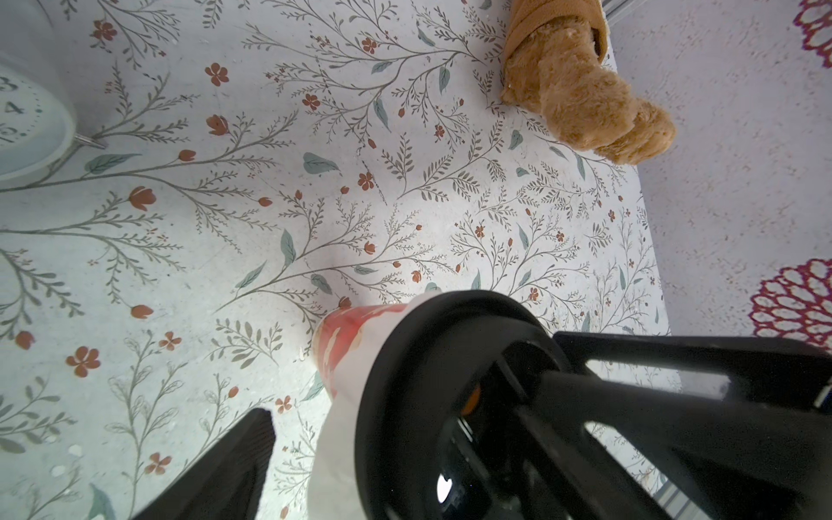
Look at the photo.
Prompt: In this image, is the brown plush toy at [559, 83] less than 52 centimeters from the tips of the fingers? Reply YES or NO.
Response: YES

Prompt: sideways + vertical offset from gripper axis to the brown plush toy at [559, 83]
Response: 16.0 centimeters to the right, 10.2 centimeters up

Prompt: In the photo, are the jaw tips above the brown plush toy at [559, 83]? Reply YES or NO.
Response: NO

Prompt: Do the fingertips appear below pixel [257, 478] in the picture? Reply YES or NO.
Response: NO

